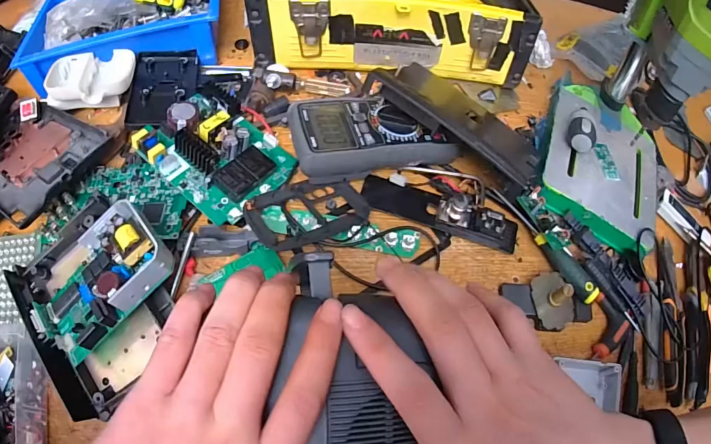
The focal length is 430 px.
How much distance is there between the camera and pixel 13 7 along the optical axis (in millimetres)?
846

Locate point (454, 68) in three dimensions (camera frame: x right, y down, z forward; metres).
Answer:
(0.136, -0.197, 0.524)

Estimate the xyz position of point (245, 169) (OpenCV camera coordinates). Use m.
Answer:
(-0.109, -0.053, 0.418)

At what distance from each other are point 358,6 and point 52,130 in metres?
0.404

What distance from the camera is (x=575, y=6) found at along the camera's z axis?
2.267ft

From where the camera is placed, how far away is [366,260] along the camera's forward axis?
1.362 feet

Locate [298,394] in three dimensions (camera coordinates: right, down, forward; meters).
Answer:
(-0.021, 0.068, 0.160)

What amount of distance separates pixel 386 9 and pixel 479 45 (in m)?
0.121

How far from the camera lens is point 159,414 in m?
0.145

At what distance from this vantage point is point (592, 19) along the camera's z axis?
2.219ft

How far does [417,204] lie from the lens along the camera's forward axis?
0.446 meters

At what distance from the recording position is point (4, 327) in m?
0.322

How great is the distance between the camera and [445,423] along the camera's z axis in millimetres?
167

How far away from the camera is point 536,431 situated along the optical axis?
0.160m

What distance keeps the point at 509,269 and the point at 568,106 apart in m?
0.249

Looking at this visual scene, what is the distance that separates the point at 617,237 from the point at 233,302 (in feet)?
1.444

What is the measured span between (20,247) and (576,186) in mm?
634

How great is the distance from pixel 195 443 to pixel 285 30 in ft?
1.491
